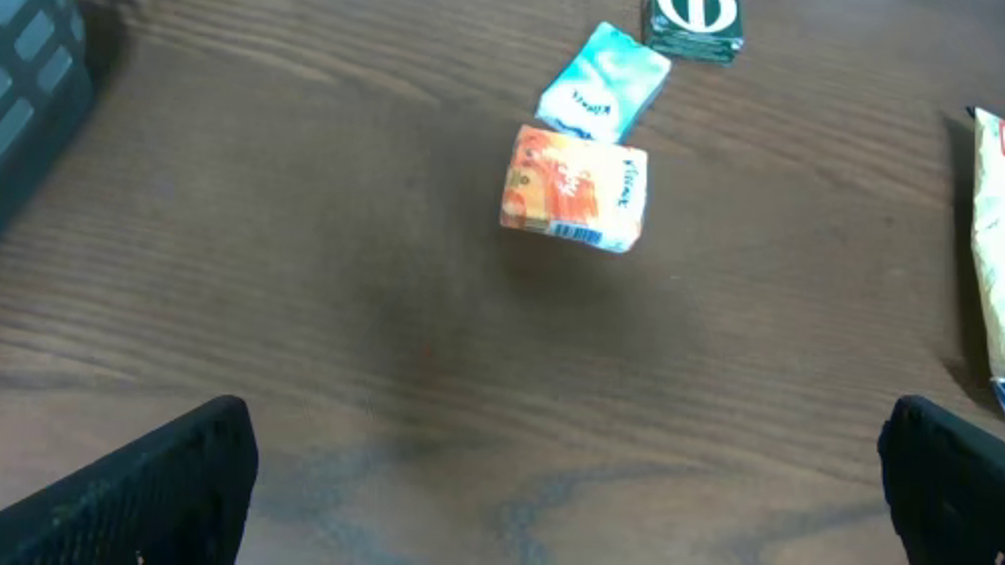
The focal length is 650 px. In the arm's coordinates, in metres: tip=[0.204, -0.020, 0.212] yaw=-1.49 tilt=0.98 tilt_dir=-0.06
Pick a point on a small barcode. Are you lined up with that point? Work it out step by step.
Small barcode: at (587, 235)
Spot straight below the gripper: (457, 521)
Offset right in the image ≈ 0.055 m
Offset up in the image ≈ 0.138 m
Image right, in the arm's axes = (cos(yaw), sin(yaw)) = (cos(-1.49), sin(-1.49)) = (0.081, -0.997)
Image up, in the arm's axes = (-sin(yaw), cos(yaw)) = (0.997, 0.081)
Move = offset right · image right + offset up · image up = 0.055 · (0.081, -0.997) + 0.138 · (0.997, 0.081) = (0.142, -0.044) m
New position = tip + move = (0.204, -0.020) + (0.142, -0.044) = (0.346, -0.064) m
Distance to move = √(0.142² + (-0.044)²) = 0.149 m
Lined up (within 0.02 m)? 0.149 ≥ 0.02, so no
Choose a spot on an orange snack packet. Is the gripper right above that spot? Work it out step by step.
Orange snack packet: at (573, 197)
Spot straight below the gripper: (457, 521)
Offset right in the image ≈ 0.046 m
Offset up in the image ≈ 0.154 m
Image right, in the arm's axes = (cos(yaw), sin(yaw)) = (cos(-1.49), sin(-1.49)) = (0.081, -0.997)
Image up, in the arm's axes = (-sin(yaw), cos(yaw)) = (0.997, 0.081)
Move = offset right · image right + offset up · image up = 0.046 · (0.081, -0.997) + 0.154 · (0.997, 0.081) = (0.157, -0.033) m
New position = tip + move = (0.204, -0.020) + (0.157, -0.033) = (0.361, -0.053) m
Distance to move = √(0.157² + (-0.033)²) = 0.160 m
Lined up (within 0.02 m)? 0.160 ≥ 0.02, so no
